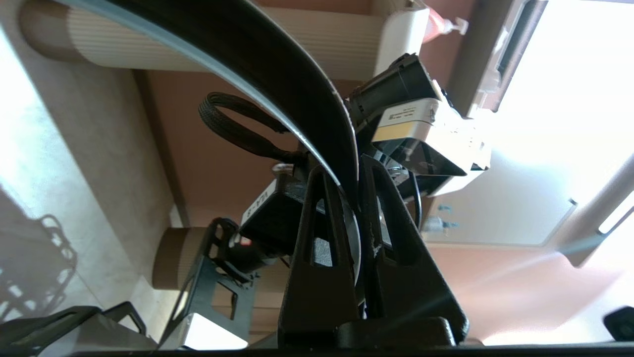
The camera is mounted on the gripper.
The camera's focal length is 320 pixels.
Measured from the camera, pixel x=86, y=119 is 0.883m away.
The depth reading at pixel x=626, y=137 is 1.232m.
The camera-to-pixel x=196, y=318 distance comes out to 0.498m.
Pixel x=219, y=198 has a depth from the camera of 1.430m.
